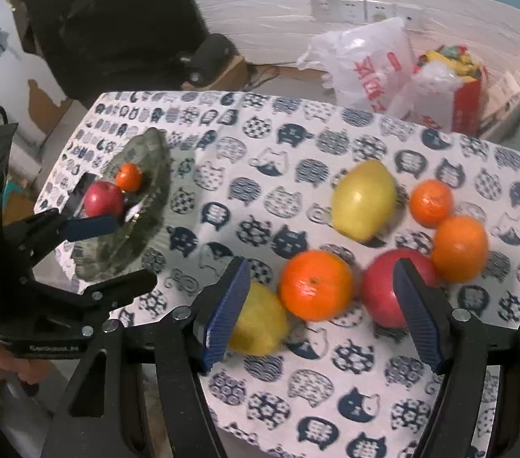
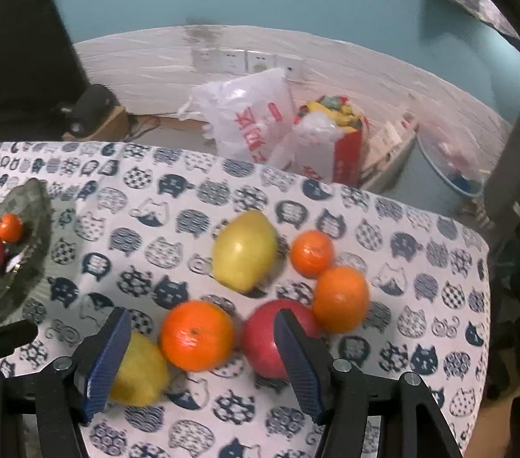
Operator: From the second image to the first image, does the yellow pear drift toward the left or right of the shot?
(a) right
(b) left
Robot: (a)
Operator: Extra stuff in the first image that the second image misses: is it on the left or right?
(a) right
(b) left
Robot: (b)
